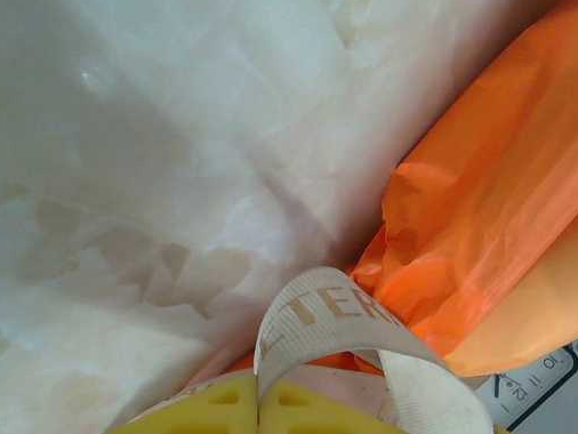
Input: How much extra depth does the point at (58, 376) have over the point at (24, 179)? Answer in a sentence.
Output: The additional distance from the camera to the point at (58, 376), beyond the point at (24, 179), is 4.1 centimetres.
Input: camera to the point at (198, 347) distance pls
Answer in a sentence.
Output: Seen from the camera, the point at (198, 347) lies at a depth of 15.8 centimetres.
Input: Am I right that the point at (251, 254) is closer to the camera than the point at (118, 222), or not? True or false?
Output: False
